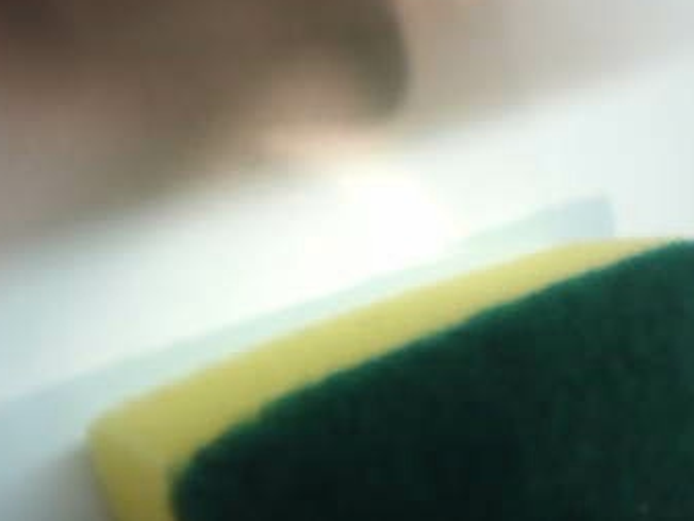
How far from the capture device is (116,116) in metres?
0.101

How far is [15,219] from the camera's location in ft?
0.316

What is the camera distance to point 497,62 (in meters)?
0.124

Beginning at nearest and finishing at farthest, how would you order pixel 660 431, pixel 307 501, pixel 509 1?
pixel 307 501, pixel 660 431, pixel 509 1

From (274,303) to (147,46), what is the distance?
1.19 inches

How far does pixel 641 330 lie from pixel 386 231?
0.034 meters

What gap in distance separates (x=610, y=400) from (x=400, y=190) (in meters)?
0.038

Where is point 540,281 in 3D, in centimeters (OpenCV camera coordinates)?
(2.1, 0.2, 10.1)

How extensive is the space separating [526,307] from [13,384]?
0.168 ft

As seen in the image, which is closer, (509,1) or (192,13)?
(192,13)

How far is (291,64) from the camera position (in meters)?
0.110

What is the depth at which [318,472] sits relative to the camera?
7.9cm

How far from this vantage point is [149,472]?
0.079 metres

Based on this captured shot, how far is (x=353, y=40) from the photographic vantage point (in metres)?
0.114

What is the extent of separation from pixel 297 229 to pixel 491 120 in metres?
0.032

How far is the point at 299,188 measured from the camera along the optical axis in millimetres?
111

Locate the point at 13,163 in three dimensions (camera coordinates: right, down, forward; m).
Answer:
(-0.032, -0.009, 0.096)

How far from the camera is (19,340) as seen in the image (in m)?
0.096

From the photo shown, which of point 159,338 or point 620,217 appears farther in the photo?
point 620,217

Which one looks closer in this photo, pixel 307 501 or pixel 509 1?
pixel 307 501

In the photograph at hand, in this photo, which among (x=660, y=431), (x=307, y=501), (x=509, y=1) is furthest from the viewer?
(x=509, y=1)

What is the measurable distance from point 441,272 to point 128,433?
4.7 cm

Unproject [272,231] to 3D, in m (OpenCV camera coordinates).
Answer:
(-0.008, -0.003, 0.109)
